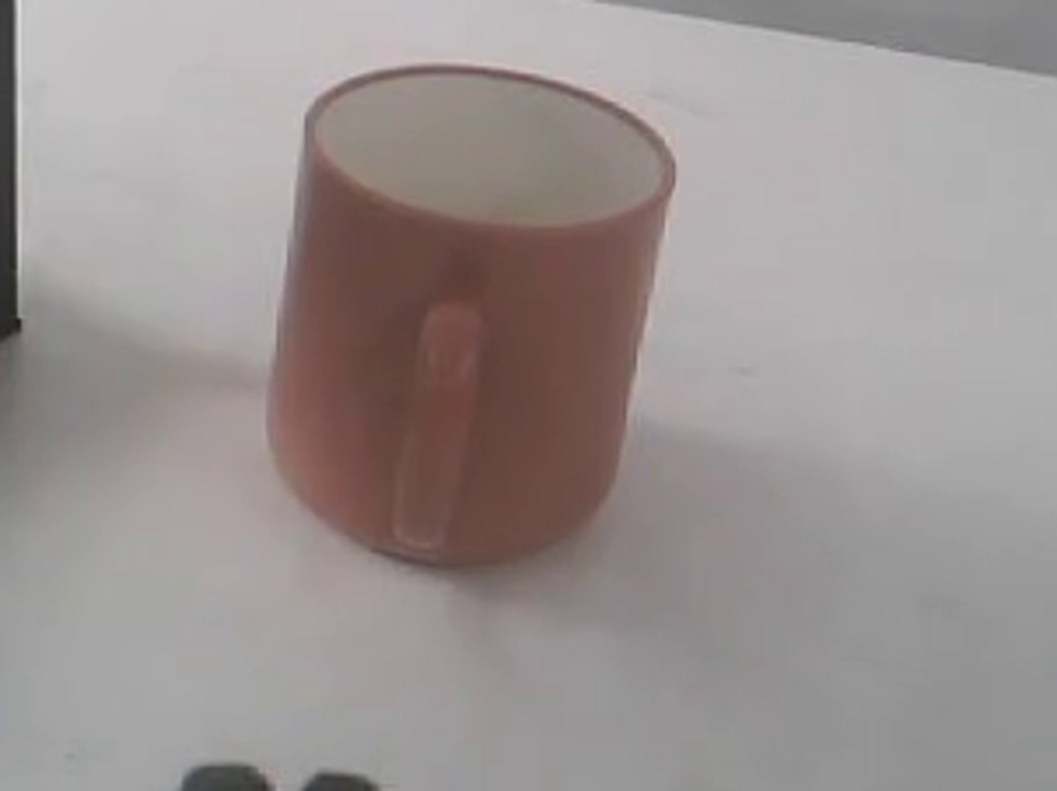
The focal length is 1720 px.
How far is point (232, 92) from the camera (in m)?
0.61
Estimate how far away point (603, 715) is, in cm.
36.5
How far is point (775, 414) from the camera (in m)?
0.47
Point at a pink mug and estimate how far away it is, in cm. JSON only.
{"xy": [477, 208], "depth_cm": 35.8}
